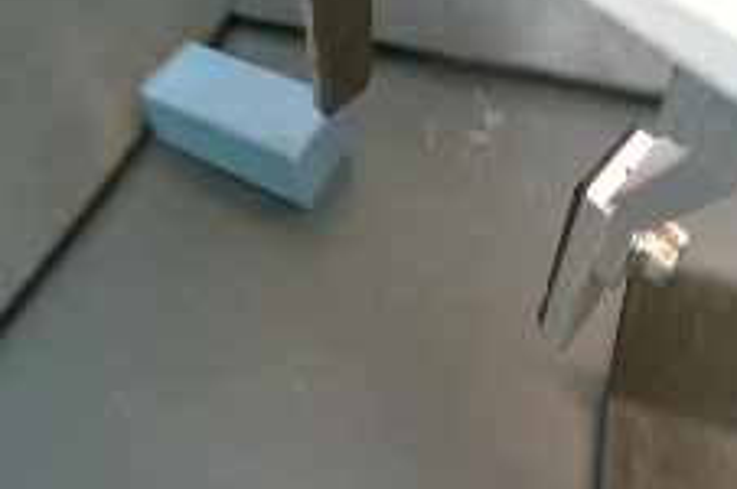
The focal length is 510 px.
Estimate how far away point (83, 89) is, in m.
0.258
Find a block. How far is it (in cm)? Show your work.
Position in the image: (265, 128)
Edge pixels: (151, 76), (338, 162)
Span in the image = sqrt((338 - 151)^2 + (162 - 76)^2) = 206 px
Real span ≈ 10.7 cm
Distance from the camera = focal length * real span / span in the image = 510 * 10.7 / 206 = 26.5 cm
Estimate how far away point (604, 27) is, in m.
0.276
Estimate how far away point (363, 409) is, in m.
0.199
